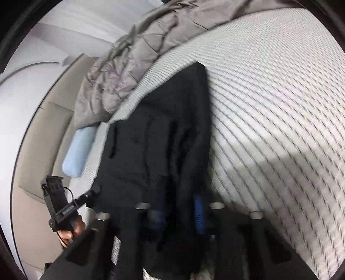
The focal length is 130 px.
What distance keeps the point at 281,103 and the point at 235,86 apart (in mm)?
72

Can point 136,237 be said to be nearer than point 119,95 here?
Yes

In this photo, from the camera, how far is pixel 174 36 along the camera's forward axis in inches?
14.61

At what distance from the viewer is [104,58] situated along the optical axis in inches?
25.46

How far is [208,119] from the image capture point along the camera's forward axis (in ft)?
0.509

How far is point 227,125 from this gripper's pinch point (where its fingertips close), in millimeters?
86

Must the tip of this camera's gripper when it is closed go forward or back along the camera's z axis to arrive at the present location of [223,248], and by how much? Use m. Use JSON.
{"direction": "back", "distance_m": 0.084}

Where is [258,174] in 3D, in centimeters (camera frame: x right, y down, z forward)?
(7.2, 2.3, 10.3)

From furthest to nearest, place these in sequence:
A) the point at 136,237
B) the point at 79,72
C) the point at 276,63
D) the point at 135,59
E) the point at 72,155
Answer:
the point at 79,72
the point at 72,155
the point at 135,59
the point at 276,63
the point at 136,237

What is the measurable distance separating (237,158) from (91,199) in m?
0.298

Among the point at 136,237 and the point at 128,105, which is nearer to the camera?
the point at 136,237

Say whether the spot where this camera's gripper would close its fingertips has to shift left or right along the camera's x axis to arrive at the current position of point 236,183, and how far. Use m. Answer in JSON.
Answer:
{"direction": "right", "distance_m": 0.054}

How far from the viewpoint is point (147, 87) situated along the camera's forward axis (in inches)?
16.76

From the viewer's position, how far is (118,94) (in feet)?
1.878

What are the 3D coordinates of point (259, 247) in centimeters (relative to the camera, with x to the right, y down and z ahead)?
(3.9, 4.6, 4.1)

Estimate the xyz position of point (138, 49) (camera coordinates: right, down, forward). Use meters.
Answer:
(-0.172, -0.439, 0.461)

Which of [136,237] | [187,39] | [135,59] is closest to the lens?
[136,237]

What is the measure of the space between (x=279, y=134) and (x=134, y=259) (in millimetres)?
142

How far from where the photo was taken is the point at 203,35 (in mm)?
327

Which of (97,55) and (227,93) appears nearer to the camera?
(227,93)

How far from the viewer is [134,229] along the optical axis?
56mm

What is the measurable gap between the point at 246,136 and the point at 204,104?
0.069 metres

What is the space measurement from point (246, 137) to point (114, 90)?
0.679m

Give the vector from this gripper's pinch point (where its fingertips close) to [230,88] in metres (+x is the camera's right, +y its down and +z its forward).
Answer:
(0.072, -0.121, 0.035)

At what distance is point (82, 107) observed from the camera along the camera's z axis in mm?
764

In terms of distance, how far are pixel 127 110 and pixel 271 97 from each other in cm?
47.1

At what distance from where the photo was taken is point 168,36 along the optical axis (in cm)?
38.3
